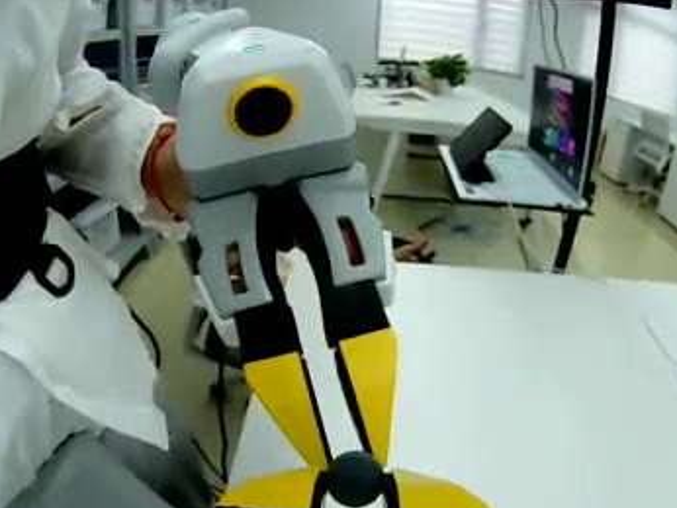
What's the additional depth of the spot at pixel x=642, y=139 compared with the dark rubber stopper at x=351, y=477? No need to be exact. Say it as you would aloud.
three hundred sixteen centimetres
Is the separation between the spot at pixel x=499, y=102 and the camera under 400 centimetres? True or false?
true
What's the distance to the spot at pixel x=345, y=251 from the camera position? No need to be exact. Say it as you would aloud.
seventeen centimetres
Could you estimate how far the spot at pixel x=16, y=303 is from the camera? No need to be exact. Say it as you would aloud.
seventeen centimetres
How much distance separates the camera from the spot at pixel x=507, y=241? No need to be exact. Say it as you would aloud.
two hundred forty-four centimetres
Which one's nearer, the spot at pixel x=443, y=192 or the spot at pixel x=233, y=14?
the spot at pixel x=233, y=14
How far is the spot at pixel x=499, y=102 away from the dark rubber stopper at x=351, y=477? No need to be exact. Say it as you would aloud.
three hundred eleven centimetres
